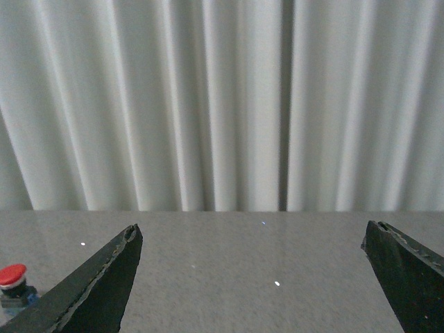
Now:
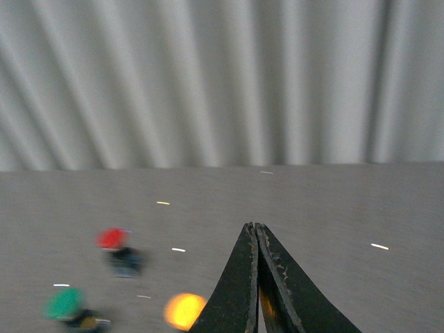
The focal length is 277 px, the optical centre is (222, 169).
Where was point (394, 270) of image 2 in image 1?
[287, 305]
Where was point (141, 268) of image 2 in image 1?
hidden
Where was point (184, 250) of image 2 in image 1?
hidden
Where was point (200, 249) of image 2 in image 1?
hidden
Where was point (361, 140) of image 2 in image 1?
[275, 190]
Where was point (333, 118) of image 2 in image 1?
[251, 169]
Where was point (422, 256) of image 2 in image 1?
[312, 291]
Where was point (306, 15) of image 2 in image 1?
[225, 82]
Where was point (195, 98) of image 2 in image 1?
[127, 143]
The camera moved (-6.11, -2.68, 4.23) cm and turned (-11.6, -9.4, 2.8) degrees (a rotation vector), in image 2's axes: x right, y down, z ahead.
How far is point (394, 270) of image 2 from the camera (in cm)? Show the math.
Match in image 1: (287, 305)
Lens distortion: small
With the camera's turn undone = (287, 305) rotated by (11.6, 9.4, -2.8) degrees = (336, 242)
Parallax in x = 336 − 394 = -58 px
Pixels from centre = 336 − 222 = 114 px
Depth = (focal length × move right − pixels from centre × move ahead) ÷ parallax = (277 × (-6.11) − 114 × 4.23) ÷ (-58) = (-1692.47 − 482.22) ÷ (-58) = -2174.69 ÷ (-58) = 37.5 cm
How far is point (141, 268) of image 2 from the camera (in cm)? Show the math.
Match in image 1: hidden, so can't triangulate
Depth ≈ 43.9 cm
